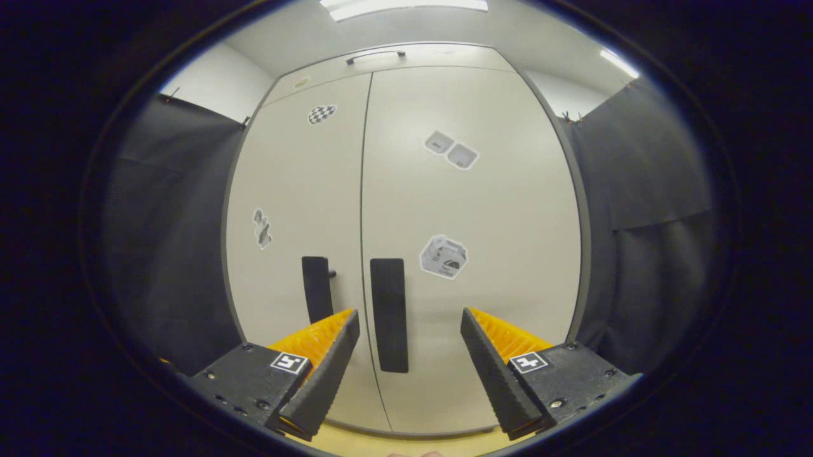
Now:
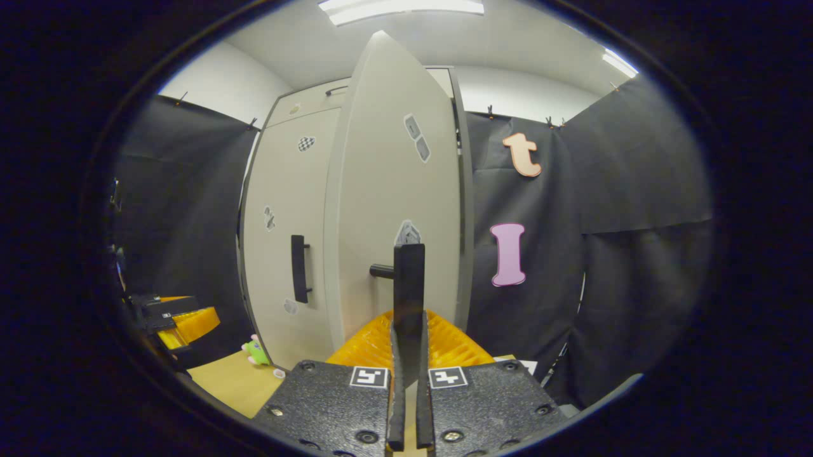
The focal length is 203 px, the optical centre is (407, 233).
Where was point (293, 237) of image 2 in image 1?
[307, 260]
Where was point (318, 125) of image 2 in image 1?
[338, 92]
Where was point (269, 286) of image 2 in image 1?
[273, 332]
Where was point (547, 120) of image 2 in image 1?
[564, 115]
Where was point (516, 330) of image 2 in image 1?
hidden
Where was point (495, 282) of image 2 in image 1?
hidden
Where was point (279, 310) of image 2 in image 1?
hidden
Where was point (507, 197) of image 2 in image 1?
hidden
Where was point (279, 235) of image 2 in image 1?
[281, 256]
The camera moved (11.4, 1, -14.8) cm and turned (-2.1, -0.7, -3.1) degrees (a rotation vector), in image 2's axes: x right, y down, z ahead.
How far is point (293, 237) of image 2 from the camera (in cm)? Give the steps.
In image 1: (307, 260)
Lens distortion: too large to triangulate
Depth ≈ 33.5 cm
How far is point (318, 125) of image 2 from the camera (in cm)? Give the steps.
In image 1: (338, 92)
Lens distortion: too large to triangulate
Depth ≈ 38.2 cm
